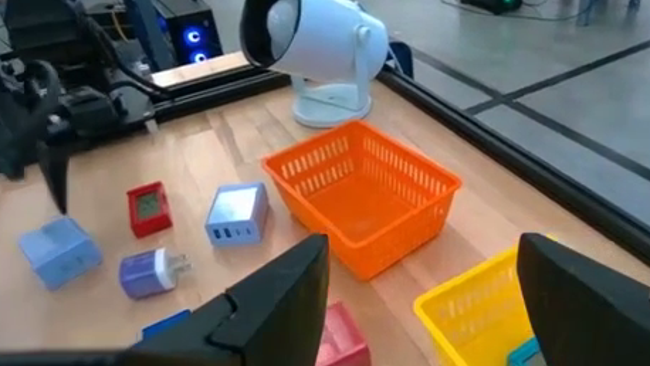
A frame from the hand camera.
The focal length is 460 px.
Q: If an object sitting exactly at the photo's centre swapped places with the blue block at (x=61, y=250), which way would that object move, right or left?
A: left
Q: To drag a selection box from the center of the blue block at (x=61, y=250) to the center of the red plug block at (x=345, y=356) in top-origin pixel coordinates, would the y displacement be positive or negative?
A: positive
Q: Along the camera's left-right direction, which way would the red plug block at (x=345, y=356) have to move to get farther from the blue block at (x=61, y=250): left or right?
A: right
